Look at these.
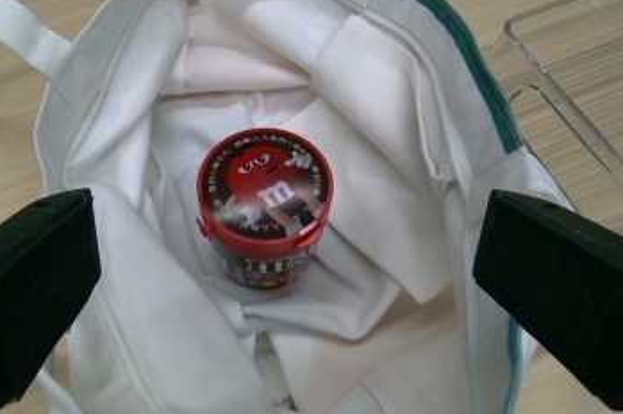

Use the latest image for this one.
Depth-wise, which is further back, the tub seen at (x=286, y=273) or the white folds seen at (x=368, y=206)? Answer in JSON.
{"estimate": "white folds"}
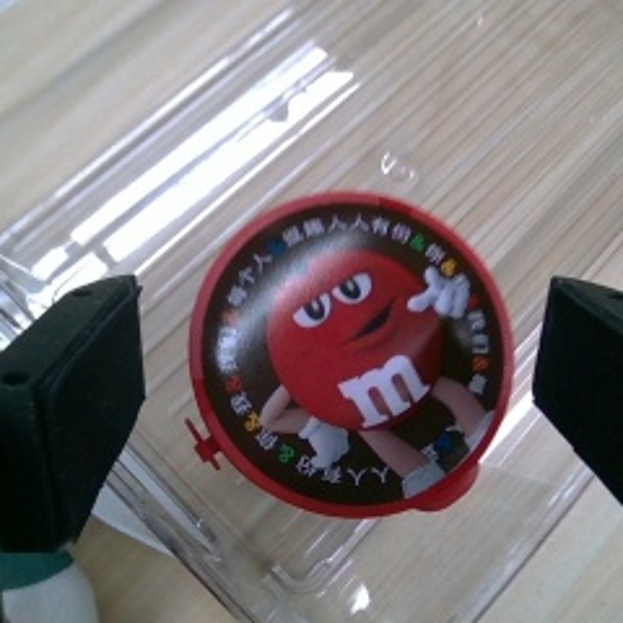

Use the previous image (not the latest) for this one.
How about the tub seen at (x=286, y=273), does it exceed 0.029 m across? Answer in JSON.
{"estimate": true}
